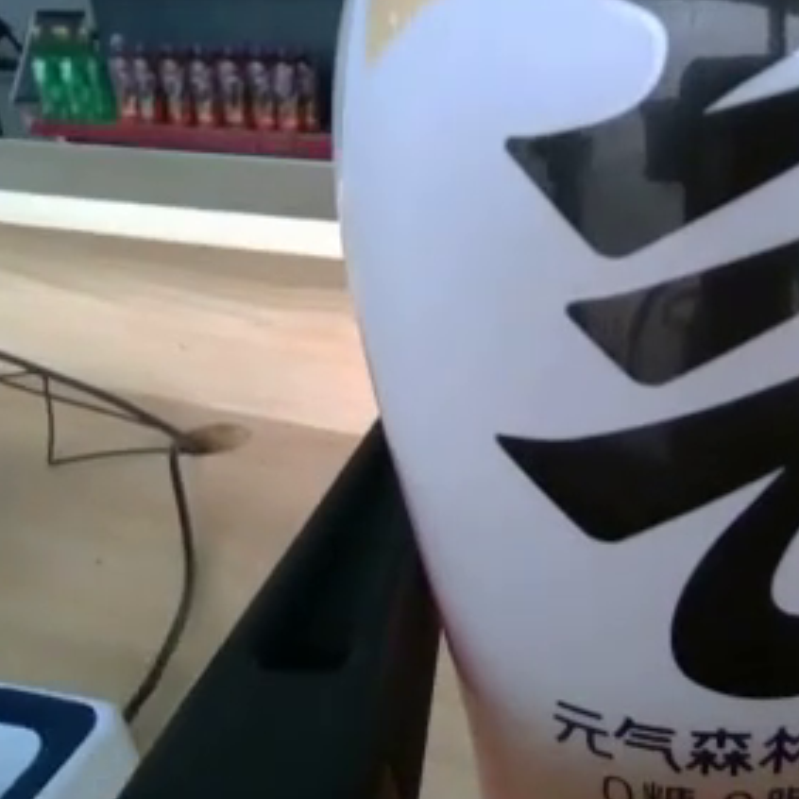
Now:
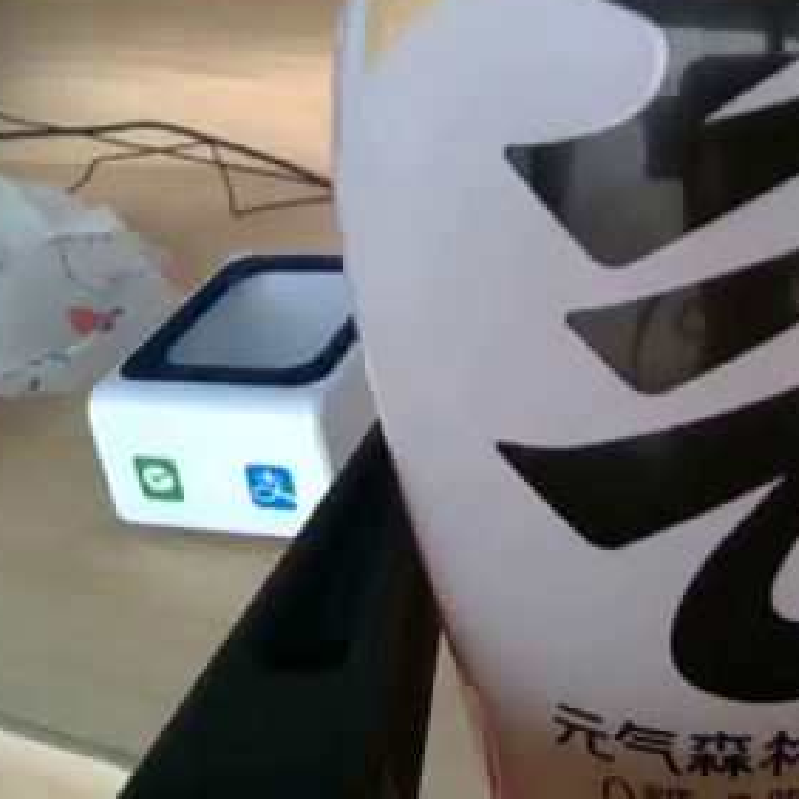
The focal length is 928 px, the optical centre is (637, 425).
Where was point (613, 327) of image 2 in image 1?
moved
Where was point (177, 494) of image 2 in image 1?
out of view
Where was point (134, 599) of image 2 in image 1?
out of view
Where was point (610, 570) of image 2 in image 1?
moved
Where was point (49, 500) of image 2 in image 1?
out of view
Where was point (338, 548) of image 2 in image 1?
on the gripper
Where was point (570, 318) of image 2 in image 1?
moved
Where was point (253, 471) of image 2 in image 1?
out of view
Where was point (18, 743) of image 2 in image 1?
out of view
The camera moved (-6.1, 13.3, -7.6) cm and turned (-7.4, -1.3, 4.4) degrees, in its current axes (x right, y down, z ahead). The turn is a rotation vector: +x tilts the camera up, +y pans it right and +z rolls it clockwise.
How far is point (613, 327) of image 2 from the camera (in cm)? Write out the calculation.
In image 1: it moved, so can't triangulate
Estimated depth ≈ 6.5 cm
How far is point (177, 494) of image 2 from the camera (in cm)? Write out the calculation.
In image 1: out of view, so can't triangulate
Estimated depth ≈ 30.8 cm
